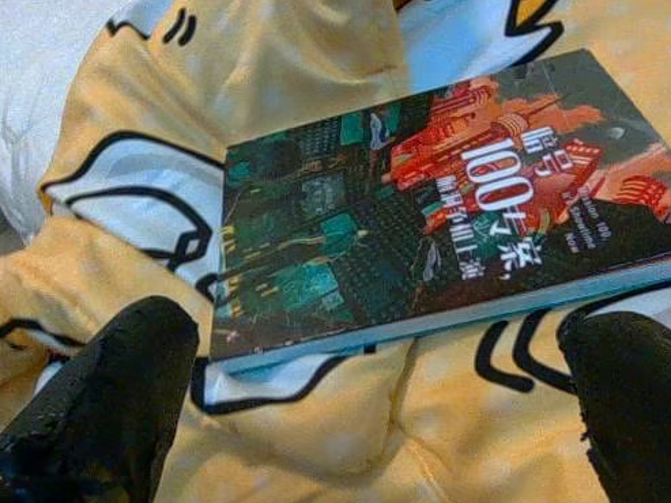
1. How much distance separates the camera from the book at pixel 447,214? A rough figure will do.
24 centimetres
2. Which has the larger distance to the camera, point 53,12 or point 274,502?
point 53,12
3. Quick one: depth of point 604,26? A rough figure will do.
29 centimetres
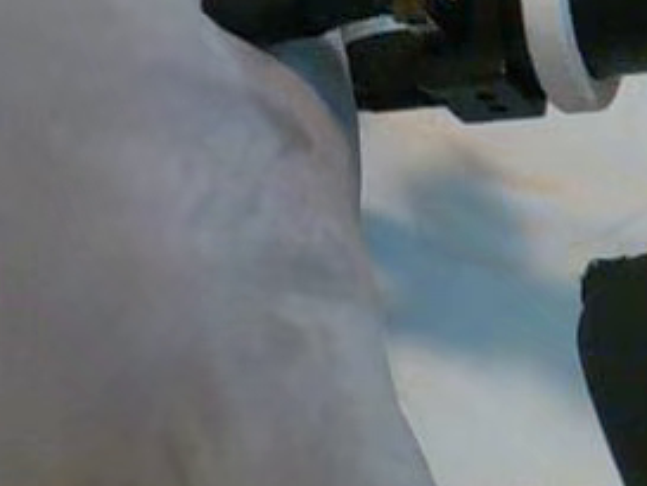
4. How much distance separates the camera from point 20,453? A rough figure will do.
23 centimetres
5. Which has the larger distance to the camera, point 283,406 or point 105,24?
point 105,24
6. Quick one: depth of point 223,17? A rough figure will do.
29 centimetres
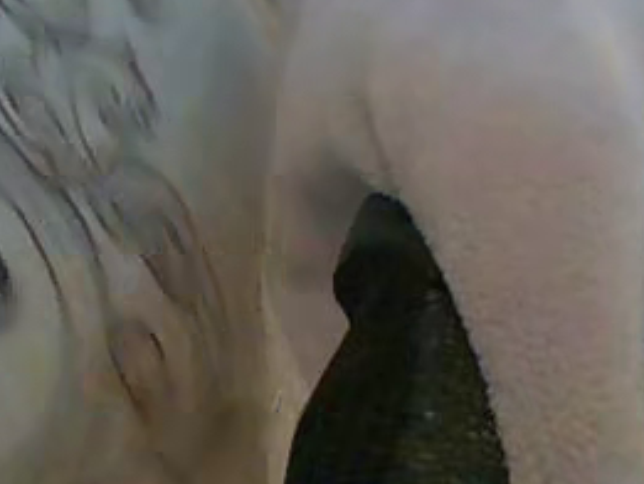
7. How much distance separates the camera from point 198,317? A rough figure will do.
20 centimetres
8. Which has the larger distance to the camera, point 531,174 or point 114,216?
point 114,216
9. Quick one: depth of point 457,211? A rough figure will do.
7 centimetres
